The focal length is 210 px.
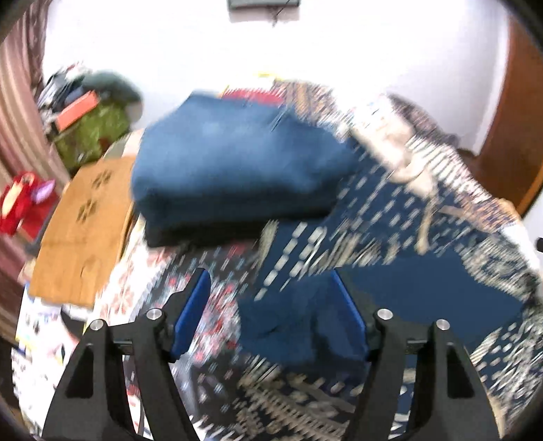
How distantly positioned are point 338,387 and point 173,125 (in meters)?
0.327

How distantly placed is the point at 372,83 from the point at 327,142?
4.476 feet

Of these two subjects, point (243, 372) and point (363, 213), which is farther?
point (363, 213)

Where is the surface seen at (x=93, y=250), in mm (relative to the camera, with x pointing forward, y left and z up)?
(352, 396, -68)

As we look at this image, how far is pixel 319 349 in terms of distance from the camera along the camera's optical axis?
164 millimetres

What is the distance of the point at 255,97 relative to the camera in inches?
18.46

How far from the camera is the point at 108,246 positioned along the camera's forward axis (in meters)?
0.366

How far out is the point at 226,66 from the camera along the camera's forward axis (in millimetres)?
1022

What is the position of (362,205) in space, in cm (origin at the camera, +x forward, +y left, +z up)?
(27.1, -12.3, 2.1)

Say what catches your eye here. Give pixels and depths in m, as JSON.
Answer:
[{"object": "folded blue garment", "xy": [234, 159], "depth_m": 0.185}, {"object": "patterned bedspread", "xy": [398, 229], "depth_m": 0.250}]

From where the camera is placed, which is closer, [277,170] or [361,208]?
[277,170]

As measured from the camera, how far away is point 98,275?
320 mm

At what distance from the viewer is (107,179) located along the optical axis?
0.503 meters

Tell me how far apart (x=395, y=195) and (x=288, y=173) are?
0.169 meters

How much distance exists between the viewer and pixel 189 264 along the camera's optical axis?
0.758ft

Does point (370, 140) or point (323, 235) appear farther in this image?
point (370, 140)

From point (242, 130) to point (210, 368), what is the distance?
0.903ft

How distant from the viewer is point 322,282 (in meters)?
0.203
